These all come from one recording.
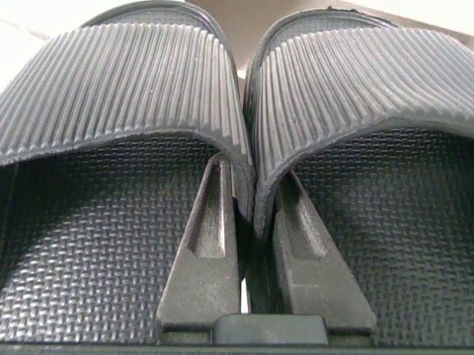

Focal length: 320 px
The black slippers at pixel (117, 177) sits 15.0 cm from the camera.
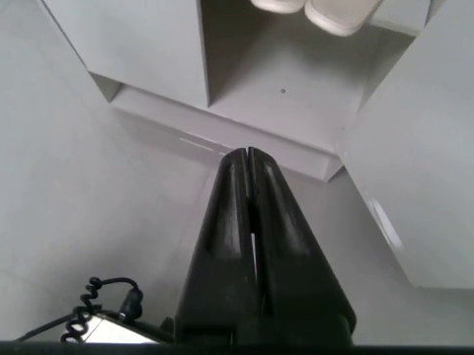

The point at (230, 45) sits 67.3 cm from the camera.
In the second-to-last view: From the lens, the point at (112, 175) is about 15.0 cm away.
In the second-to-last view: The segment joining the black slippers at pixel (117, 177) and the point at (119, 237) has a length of 2.9 cm.
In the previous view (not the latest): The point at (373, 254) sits 14.0 cm from the camera.
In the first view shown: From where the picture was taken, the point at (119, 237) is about 13.7 cm away.
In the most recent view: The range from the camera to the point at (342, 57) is 65.1 cm.
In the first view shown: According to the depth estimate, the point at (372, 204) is 14.8 cm from the camera.
